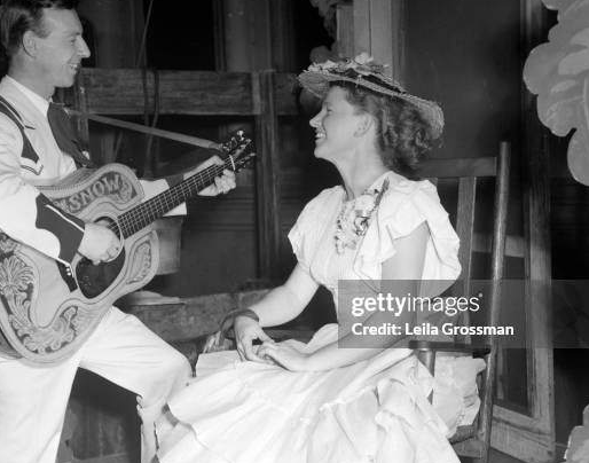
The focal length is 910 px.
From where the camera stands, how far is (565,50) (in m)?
2.14

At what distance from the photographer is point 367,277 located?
110 inches

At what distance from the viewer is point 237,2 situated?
20.2 ft

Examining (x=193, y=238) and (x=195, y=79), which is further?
(x=193, y=238)

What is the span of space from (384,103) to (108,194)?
106cm

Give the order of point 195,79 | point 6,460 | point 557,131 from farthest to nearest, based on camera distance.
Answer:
point 195,79, point 6,460, point 557,131

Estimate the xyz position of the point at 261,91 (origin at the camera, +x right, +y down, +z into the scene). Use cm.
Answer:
(-17, -73, 473)

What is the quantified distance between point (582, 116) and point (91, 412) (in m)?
2.92

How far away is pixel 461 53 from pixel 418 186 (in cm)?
138

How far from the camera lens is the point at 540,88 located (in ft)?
7.19

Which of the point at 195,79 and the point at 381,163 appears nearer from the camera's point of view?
the point at 381,163

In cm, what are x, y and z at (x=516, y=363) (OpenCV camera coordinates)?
(97, 58, 399)

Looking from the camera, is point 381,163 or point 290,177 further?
point 290,177

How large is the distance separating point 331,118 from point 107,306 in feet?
3.51

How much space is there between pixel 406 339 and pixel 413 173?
2.11 feet

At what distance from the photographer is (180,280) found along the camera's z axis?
276 inches

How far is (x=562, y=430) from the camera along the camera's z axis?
3780mm

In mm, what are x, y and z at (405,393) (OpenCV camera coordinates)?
(301, 441, 2485)

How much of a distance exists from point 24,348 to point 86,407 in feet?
4.52

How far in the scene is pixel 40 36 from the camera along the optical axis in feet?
10.6

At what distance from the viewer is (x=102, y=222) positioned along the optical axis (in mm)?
3246

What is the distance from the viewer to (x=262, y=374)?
107 inches

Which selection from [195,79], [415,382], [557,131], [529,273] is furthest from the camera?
[195,79]
